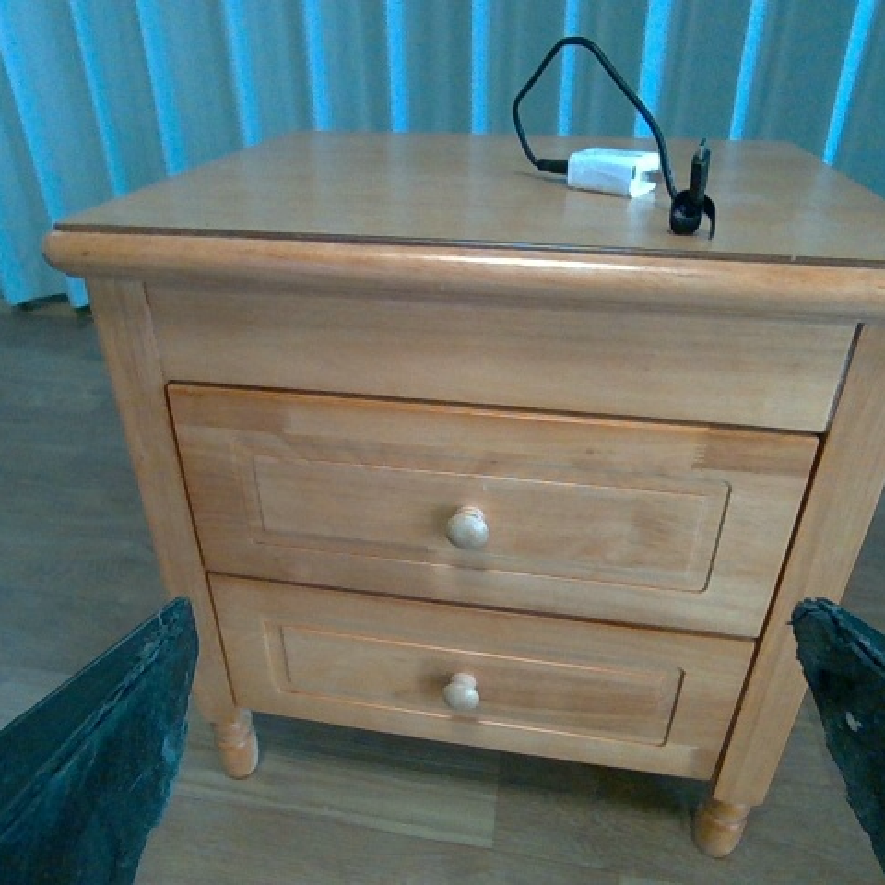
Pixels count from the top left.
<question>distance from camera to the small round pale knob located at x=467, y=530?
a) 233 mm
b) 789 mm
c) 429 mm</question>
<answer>c) 429 mm</answer>
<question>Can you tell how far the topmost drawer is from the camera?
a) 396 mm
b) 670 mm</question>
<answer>a) 396 mm</answer>
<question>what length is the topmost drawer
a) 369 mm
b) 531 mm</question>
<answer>a) 369 mm</answer>
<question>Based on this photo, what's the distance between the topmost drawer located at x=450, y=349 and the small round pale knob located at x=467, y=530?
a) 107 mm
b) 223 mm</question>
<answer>a) 107 mm</answer>
